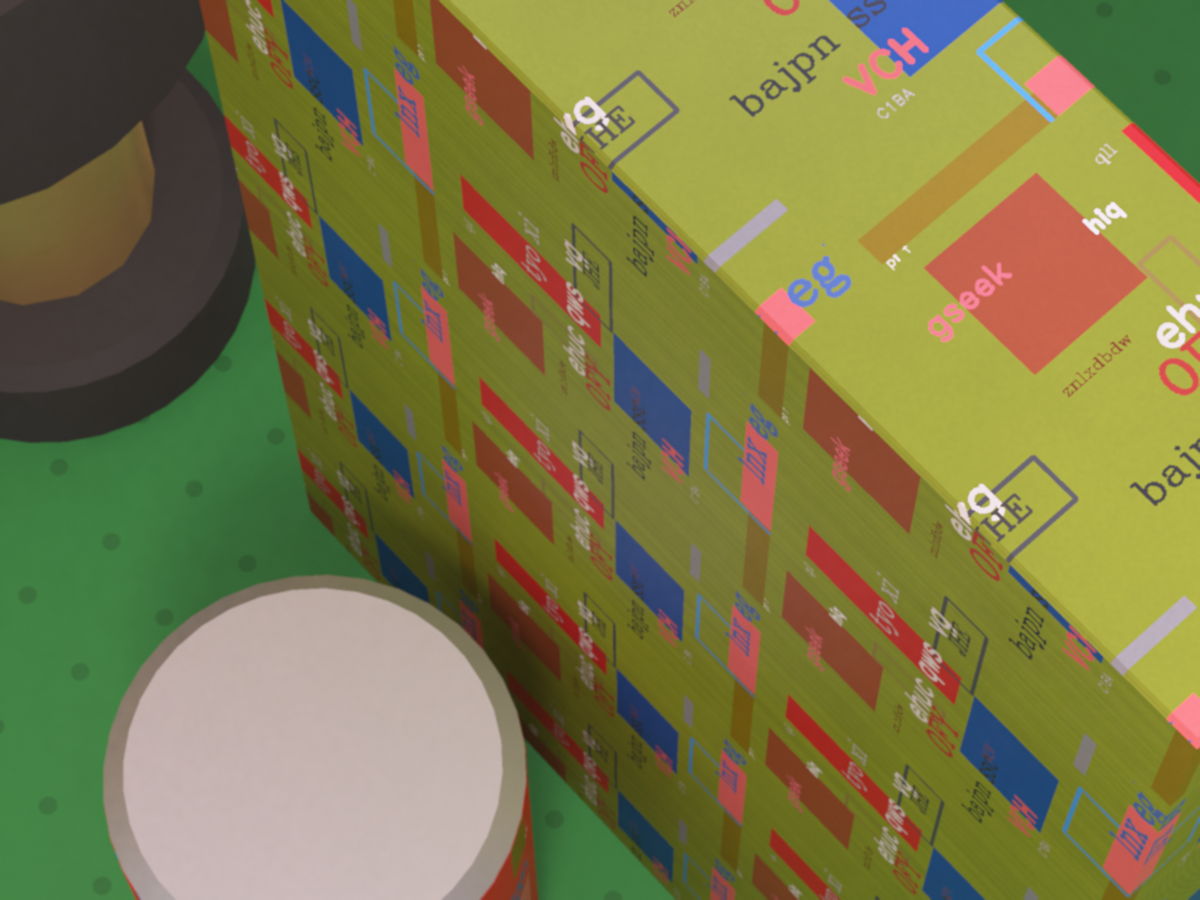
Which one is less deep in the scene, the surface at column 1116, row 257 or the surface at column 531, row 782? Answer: the surface at column 1116, row 257
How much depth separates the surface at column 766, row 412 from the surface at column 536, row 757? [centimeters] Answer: 27.1 centimetres
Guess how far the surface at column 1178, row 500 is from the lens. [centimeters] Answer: 45.6 centimetres
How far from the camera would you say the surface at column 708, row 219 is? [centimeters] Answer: 47.1 centimetres
